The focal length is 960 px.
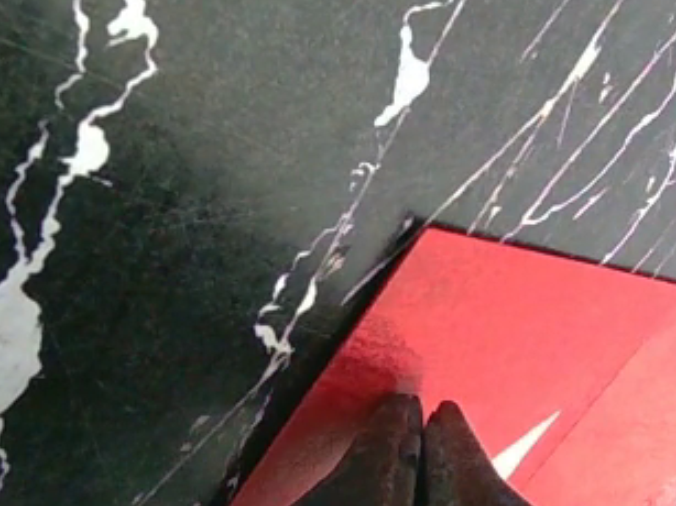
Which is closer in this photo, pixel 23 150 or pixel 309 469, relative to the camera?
pixel 23 150

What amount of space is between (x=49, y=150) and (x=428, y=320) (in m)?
0.07

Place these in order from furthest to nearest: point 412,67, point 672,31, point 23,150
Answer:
point 672,31
point 412,67
point 23,150

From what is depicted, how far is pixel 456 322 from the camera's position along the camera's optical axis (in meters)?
0.14

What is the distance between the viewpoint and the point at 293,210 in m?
0.10

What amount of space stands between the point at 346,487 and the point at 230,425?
0.084 feet

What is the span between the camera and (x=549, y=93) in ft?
0.39

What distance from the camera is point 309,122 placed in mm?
95

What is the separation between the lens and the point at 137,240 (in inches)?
3.62

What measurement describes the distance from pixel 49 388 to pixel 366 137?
41 mm

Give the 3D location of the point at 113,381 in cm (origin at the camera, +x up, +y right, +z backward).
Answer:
(-1.4, -2.3, -10.3)

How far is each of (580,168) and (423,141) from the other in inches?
1.50

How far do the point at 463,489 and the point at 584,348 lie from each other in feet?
0.29

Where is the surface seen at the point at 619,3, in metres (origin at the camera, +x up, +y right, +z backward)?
(0.031, 0.035, -0.115)

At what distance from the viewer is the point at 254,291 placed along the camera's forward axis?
10.8cm

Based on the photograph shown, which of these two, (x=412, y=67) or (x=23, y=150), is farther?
(x=412, y=67)

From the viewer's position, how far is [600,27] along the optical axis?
0.382 ft

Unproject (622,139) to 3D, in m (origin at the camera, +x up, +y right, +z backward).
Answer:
(0.017, 0.043, -0.139)

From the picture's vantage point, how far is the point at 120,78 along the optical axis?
7.9cm

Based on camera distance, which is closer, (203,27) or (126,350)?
(203,27)

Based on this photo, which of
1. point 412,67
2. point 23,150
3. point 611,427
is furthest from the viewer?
point 611,427

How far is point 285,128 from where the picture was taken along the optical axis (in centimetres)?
9.4
